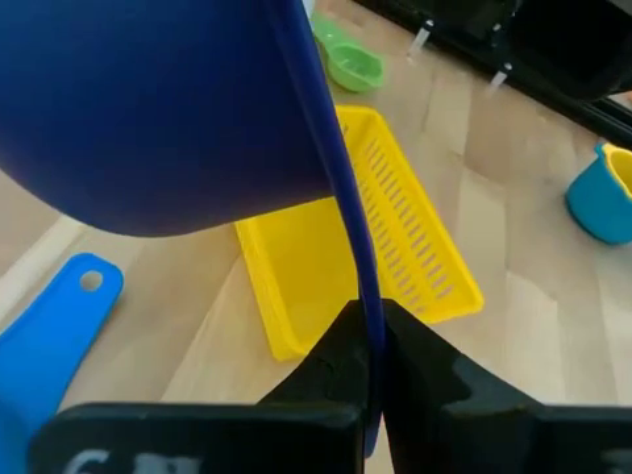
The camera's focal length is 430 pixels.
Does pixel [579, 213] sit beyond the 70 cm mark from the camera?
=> no
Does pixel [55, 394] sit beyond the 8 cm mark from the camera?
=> yes
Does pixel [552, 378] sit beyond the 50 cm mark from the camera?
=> no
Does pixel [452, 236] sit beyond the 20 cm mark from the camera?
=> yes
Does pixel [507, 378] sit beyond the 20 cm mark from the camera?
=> yes
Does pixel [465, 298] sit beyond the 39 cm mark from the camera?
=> no
